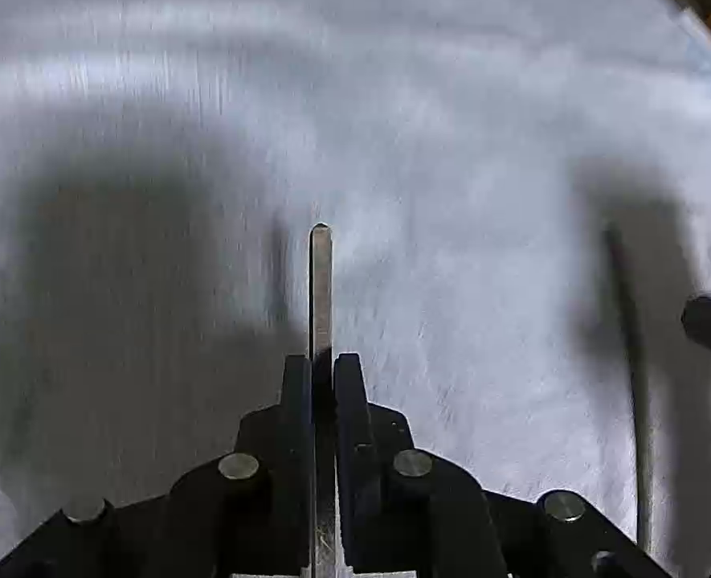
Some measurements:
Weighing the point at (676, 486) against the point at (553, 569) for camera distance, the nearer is the point at (553, 569).
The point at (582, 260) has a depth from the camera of 20 cm.
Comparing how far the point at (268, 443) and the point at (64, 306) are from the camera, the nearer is the point at (268, 443).
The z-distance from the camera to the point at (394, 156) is 19 cm.
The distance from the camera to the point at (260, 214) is 16 cm.
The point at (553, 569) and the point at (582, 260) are 17 cm apart.
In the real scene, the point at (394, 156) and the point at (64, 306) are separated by 13 cm, point to point.
